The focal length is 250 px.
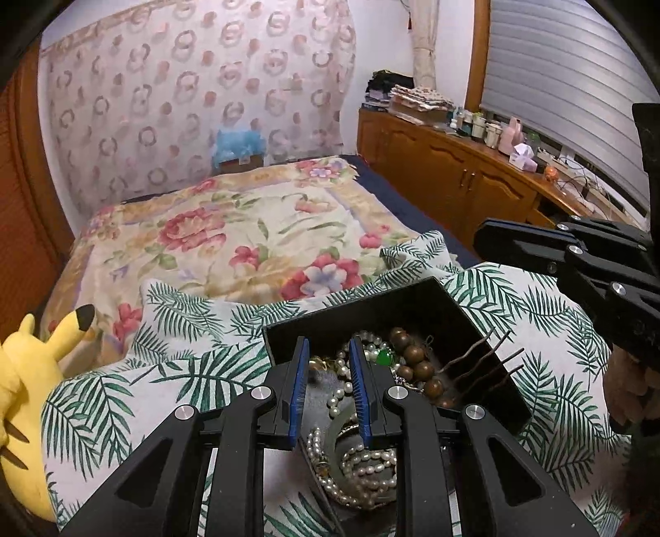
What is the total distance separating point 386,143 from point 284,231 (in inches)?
51.61

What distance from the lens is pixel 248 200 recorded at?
0.939 metres

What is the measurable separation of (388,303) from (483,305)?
5.46 inches

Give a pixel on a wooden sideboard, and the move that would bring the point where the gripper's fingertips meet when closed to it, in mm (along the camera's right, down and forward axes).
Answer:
(474, 185), offset (757, -533, 973)

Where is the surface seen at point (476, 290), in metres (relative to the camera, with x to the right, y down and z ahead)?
(0.163, 0.010, 0.249)

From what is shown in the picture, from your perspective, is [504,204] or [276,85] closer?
[504,204]

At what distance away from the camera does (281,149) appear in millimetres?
1715

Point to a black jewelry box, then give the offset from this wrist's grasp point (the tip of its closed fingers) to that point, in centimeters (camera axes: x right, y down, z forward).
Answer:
(433, 305), offset (7.7, -1.7, 4.6)

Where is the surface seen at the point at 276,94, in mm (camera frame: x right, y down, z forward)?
(-377, -1321, 1420)

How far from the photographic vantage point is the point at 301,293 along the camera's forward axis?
0.591m

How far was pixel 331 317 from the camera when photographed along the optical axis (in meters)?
0.158

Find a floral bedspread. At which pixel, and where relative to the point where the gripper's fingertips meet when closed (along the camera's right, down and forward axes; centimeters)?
[248,231], offset (-26.8, -19.8, 66.1)

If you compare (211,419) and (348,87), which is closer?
(211,419)

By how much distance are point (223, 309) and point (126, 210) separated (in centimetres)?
86.2

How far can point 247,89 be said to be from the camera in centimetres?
131.5

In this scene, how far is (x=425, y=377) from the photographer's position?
0.481 ft

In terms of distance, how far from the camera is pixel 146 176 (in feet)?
4.443

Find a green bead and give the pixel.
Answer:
(386, 357)

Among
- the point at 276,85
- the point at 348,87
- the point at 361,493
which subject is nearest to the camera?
the point at 361,493

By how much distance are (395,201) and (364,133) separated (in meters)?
1.196

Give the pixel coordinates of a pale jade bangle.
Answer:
[336, 429]

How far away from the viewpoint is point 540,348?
0.639ft
